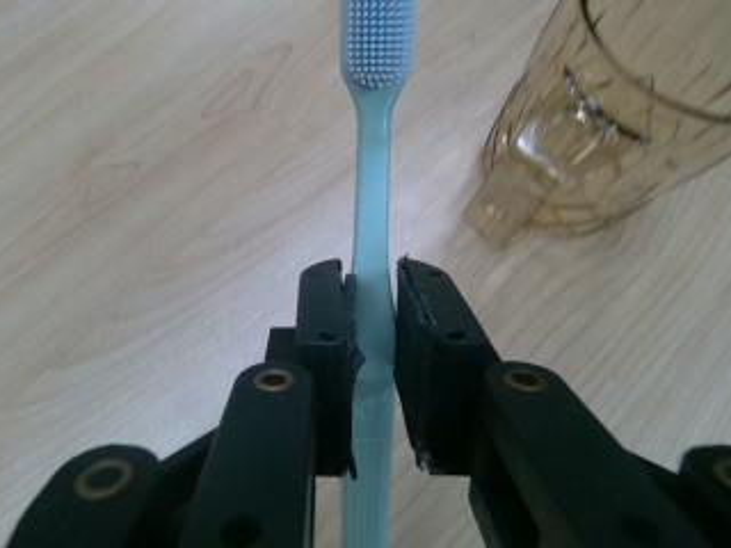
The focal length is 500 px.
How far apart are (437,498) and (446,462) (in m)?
0.13

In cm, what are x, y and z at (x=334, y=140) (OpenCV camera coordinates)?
(-1.5, -6.5, 24.0)

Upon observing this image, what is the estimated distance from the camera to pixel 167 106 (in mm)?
236

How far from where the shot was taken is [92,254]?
8.32 inches

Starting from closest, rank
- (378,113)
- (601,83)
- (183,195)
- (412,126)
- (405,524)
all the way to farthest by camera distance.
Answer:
(378,113)
(601,83)
(405,524)
(183,195)
(412,126)

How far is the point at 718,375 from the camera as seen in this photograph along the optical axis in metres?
0.23

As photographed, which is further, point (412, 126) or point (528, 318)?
point (412, 126)

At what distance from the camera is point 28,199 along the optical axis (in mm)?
215

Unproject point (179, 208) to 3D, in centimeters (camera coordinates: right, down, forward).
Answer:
(-8.6, -3.0, 22.1)

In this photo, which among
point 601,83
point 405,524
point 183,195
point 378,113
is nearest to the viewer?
point 378,113

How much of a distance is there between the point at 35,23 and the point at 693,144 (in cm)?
29.5

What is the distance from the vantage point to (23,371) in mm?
194

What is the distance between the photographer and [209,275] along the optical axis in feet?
0.70

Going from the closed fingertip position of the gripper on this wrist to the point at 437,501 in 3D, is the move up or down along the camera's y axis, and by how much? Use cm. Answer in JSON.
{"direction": "down", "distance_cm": 8.2}

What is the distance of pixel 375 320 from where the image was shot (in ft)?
0.31

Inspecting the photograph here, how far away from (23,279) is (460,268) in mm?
194

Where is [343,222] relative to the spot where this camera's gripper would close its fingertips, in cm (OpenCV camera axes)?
(-0.9, -3.1, 11.4)

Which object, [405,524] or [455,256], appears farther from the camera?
[455,256]

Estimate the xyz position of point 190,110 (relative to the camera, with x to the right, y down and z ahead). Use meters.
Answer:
(-0.086, -0.080, 0.236)

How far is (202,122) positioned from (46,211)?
0.08 m

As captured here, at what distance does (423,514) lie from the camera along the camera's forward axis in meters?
0.20

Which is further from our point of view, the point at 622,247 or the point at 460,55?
the point at 460,55

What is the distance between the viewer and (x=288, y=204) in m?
0.23

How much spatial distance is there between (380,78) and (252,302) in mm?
145

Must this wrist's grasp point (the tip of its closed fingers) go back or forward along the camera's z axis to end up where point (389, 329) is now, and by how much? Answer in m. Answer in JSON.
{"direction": "back", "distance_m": 0.019}

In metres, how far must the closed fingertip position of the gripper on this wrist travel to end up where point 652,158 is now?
0.11

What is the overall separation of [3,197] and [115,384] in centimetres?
10.5
